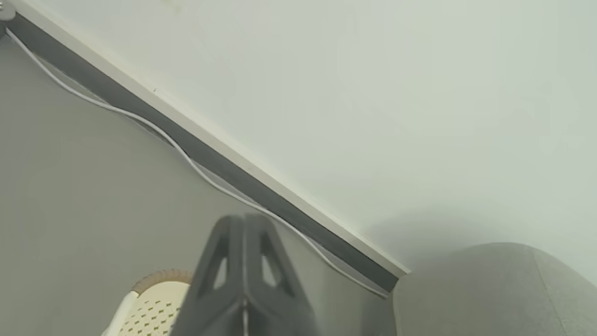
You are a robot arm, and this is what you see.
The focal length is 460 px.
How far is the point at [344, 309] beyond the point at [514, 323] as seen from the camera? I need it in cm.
Approx. 26.9cm.

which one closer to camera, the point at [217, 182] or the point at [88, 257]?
The point at [88, 257].

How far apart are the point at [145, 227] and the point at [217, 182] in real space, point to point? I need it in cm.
Approx. 19.5cm.

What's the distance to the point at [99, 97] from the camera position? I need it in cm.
Approx. 75.9cm.

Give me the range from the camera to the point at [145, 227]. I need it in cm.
Approx. 66.8cm.

